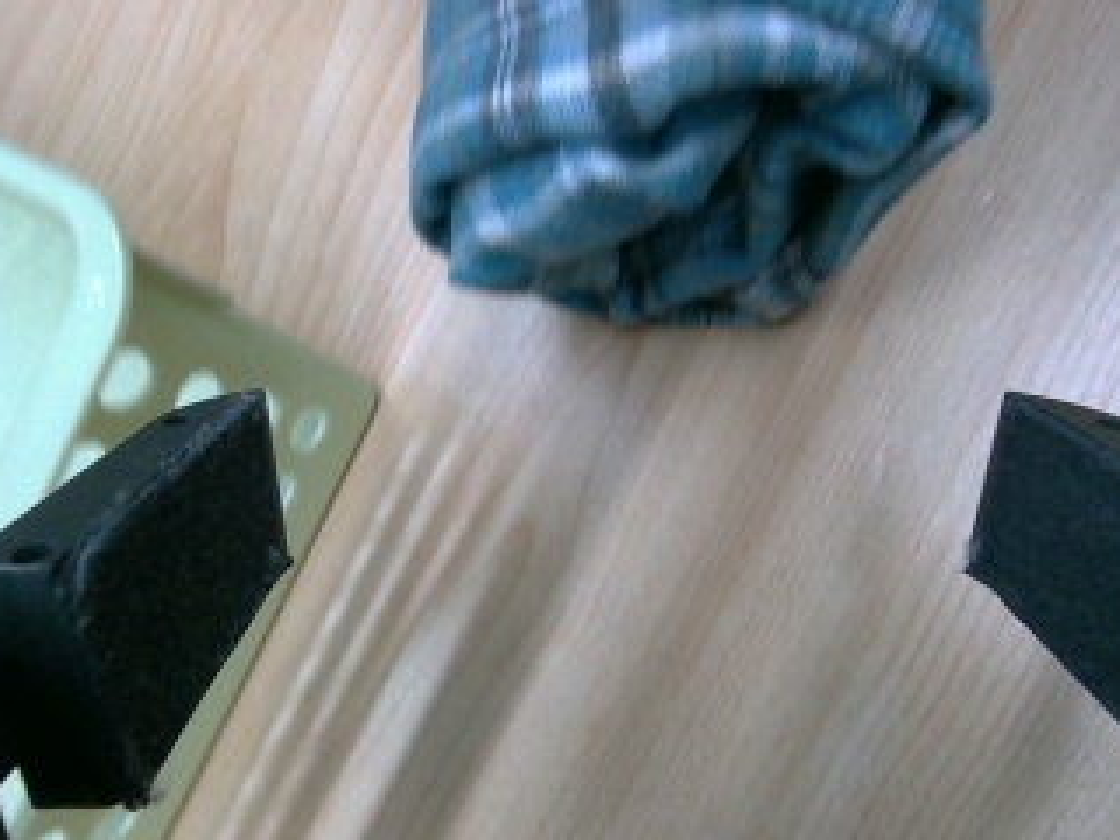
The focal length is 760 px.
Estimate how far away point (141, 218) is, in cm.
21.5
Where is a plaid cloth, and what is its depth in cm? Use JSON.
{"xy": [673, 148], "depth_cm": 10.3}
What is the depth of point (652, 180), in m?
0.10
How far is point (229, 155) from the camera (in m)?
0.21
